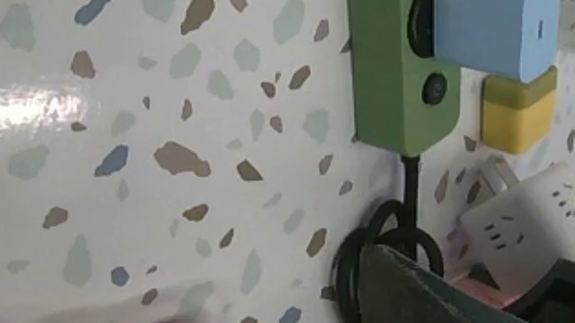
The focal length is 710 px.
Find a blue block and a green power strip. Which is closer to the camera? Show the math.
Blue block: pixel (497, 22), depth ~ 28.7 cm
Green power strip: pixel (404, 92), depth ~ 32.1 cm
Compare the depths: 28.7 < 32.1
Answer: blue block
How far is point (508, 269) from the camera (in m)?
0.416
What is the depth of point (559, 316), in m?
0.318
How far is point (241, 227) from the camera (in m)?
0.318
